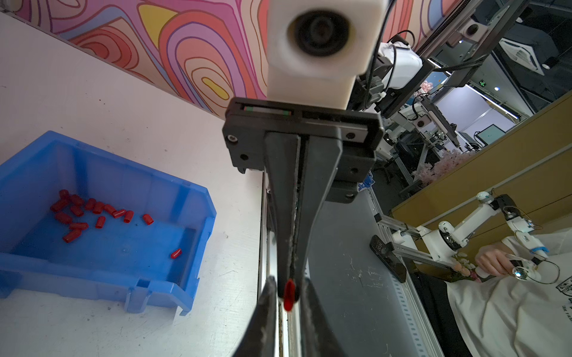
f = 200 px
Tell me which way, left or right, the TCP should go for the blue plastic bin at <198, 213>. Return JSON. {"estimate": "left"}
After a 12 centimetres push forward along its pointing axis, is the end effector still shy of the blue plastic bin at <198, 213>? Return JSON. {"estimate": true}
